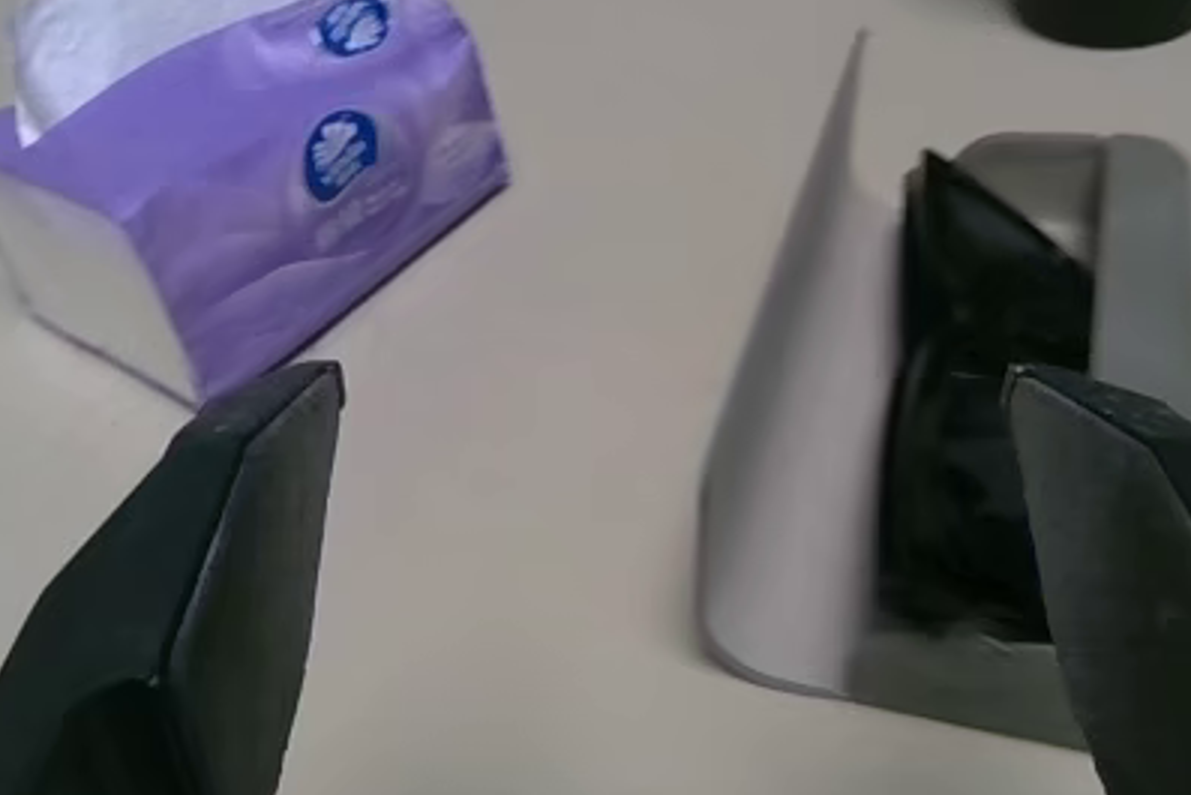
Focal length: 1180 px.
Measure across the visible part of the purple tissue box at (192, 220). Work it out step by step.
True size ≈ 14.2 cm
Opposite edges: (17, 286), (489, 110)
Size in pixels = √((489 − 17)² + (286 − 110)²) = 504 px
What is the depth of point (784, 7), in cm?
41.3
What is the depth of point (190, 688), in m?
0.079
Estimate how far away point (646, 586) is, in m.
0.235
